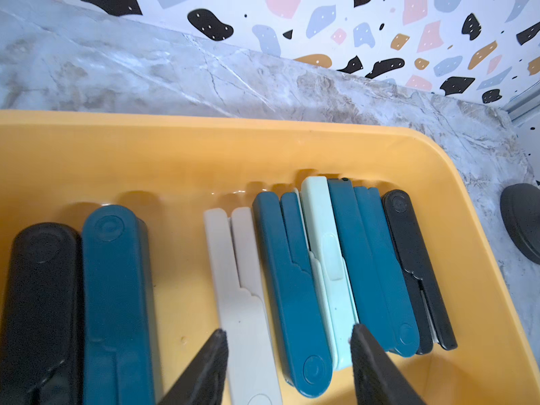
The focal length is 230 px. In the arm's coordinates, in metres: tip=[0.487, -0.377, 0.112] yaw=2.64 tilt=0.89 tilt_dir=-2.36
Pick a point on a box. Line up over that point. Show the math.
Box: at (175, 120)
Spot straight below the gripper: (255, 327)
Offset right in the picture: about -0.060 m
Offset up in the picture: about 0.103 m
Picture right, in the arm's axes = (cos(yaw), sin(yaw)) = (cos(2.64), sin(2.64)) = (-0.877, 0.481)
Picture up, in the arm's axes = (-sin(yaw), cos(yaw)) = (-0.481, -0.877)
Move = offset right * picture right + offset up * picture up = -0.060 * (-0.877, 0.481) + 0.103 * (-0.481, -0.877) = (0.003, -0.119) m
Target = tip + move = (0.487, -0.377) + (0.003, -0.119) = (0.490, -0.496) m
Length of the move = sqrt(0.003^2 + (-0.119)^2) = 0.119 m
Lined up before the move (within 0.02 m)? 0.119 >= 0.02, so no
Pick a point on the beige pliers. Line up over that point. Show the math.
Beige pliers: at (242, 298)
Spot straight below the gripper: (255, 327)
Offset right in the picture: about -0.010 m
Offset up in the picture: about 0.016 m
Picture right, in the arm's axes = (cos(yaw), sin(yaw)) = (cos(2.64), sin(2.64)) = (-0.877, 0.481)
Picture up, in the arm's axes = (-sin(yaw), cos(yaw)) = (-0.481, -0.877)
Move = offset right * picture right + offset up * picture up = -0.010 * (-0.877, 0.481) + 0.016 * (-0.481, -0.877) = (0.001, -0.019) m
Target = tip + move = (0.487, -0.377) + (0.001, -0.019) = (0.488, -0.396) m
Length of the move = sqrt(0.001^2 + (-0.019)^2) = 0.019 m
Lined up before the move (within 0.02 m)? 0.019 < 0.02, so yes
